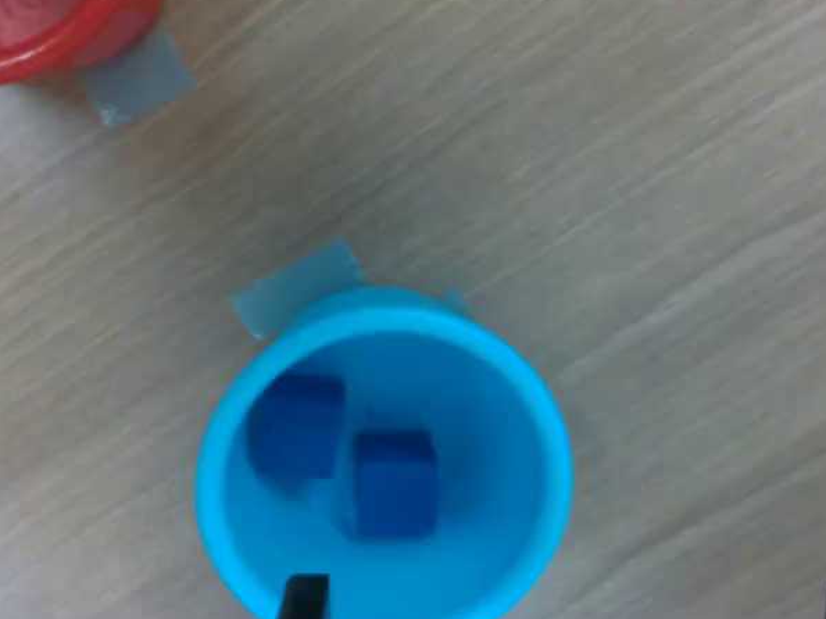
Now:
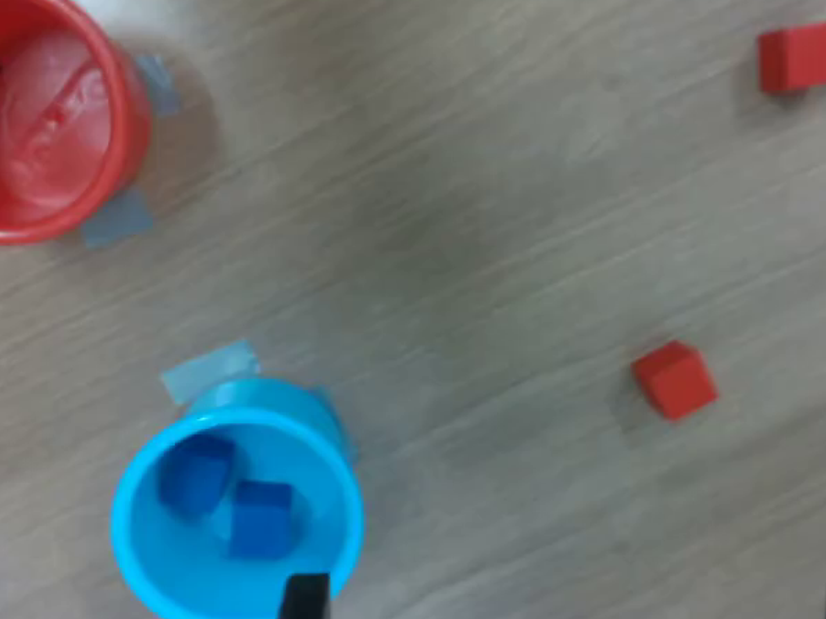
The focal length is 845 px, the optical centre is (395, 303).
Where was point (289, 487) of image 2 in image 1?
[427, 434]
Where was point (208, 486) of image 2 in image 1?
[319, 443]
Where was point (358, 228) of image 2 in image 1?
[484, 54]
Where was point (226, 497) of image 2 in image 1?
[341, 454]
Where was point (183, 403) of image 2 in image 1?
[266, 335]
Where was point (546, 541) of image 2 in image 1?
[778, 475]
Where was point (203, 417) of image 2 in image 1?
[311, 331]
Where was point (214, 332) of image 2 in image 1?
[296, 231]
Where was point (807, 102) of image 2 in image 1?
out of view
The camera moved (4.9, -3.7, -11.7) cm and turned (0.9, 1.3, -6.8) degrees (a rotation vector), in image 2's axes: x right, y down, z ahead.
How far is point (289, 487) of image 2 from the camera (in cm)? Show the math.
In image 1: (427, 434)
Lens distortion: small
Without the rotation = (427, 434) rotated by (-0.9, -1.3, 6.8) degrees = (391, 449)
Disparity in x = 391 - 289 = 102 px
Pixels from centre = 391 - 395 = -4 px
Depth = (focal length × move right - pixels from centre × move ahead) / disparity = (845 × 4.9 - (-4) × (-11.7)) / 102 = (4140.5 - 46.8) / 102 = 4093.7 / 102 = 40.1 cm
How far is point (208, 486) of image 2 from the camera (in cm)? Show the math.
In image 1: (319, 443)
Lens distortion: small
Without the rotation = (319, 443) rotated by (-0.9, -1.3, 6.8) degrees = (283, 446)
Disparity in x = 283 - 208 = 75 px
Pixels from centre = 283 - 395 = -112 px
Depth = (focal length × move right - pixels from centre × move ahead) / disparity = (845 × 4.9 - (-112) × (-11.7)) / 75 = (4140.5 - 1310.4) / 75 = 2830.1 / 75 = 37.7 cm
